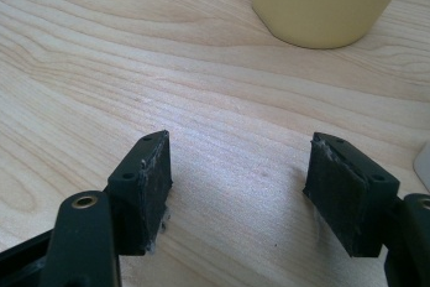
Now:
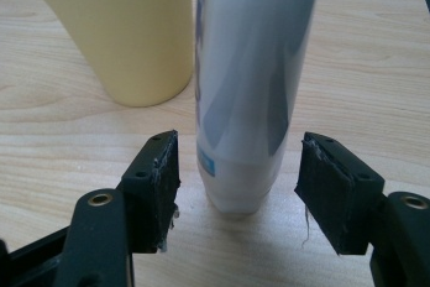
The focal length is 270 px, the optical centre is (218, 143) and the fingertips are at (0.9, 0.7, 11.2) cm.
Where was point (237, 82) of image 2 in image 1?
out of view
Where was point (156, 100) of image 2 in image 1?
[327, 44]
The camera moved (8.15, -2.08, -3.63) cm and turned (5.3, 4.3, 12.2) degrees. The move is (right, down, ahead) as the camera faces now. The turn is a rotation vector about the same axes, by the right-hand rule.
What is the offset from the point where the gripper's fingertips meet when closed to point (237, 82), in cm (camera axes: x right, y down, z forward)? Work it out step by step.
Match in image 1: out of view, so can't triangulate
Estimated depth: about 8.3 cm
Right of the camera = (x - centre x) * depth / focal length = (237 - 218) * 8.3 / 270 = 0.6 cm
Down from the camera = (y - centre y) * depth / focal length = (82 - 143) * 8.3 / 270 = -1.9 cm
From the fingertips = (right, down, depth) - fingertips = (0.6, -1.9, 8.3) - (0.9, 0.7, 11.2) = (-0.3, -2.6, -2.9) cm
Between the fingers? no
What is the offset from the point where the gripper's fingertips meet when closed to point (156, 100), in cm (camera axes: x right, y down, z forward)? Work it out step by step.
Match in image 1: (327, 44)
Lens distortion: small
Corrected for the turn = (327, 44) rotated by (-5.3, -4.3, -12.2) degrees = (282, 56)
Shift in x = 282 - 156 = 126 px
Pixels from centre = 282 - 218 = 64 px
Depth = (focal length * move right - pixels from centre * move ahead) / shift = (270 * 8.15 - 64 * (-3.63)) / 126 = (2200.5 - (-232.32)) / 126 = 2432.82 / 126 = 19.3 cm
Right of the camera = (x - centre x) * depth / focal length = (156 - 218) * 19.3 / 270 = -4.4 cm
Down from the camera = (y - centre y) * depth / focal length = (100 - 143) * 19.3 / 270 = -3.1 cm
From the fingertips = (right, down, depth) - fingertips = (-4.4, -3.1, 19.3) - (0.9, 0.7, 11.2) = (-5.3, -3.8, 8.1) cm
Between the fingers? no
